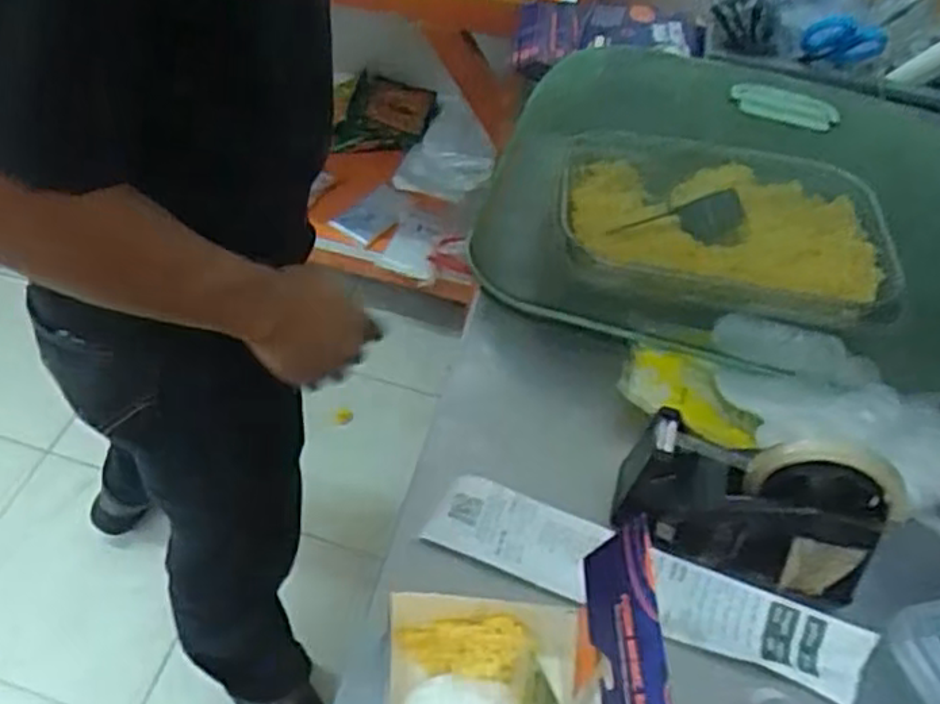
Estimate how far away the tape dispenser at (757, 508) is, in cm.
54.9
